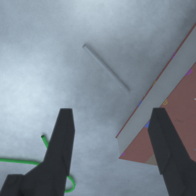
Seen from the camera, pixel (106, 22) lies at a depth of 15.5 cm.
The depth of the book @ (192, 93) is 16.6 cm.
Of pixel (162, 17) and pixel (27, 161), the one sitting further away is pixel (27, 161).
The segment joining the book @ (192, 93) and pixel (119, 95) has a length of 7.8 cm.
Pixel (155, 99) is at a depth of 19.0 cm.
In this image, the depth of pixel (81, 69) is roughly 18.3 cm.
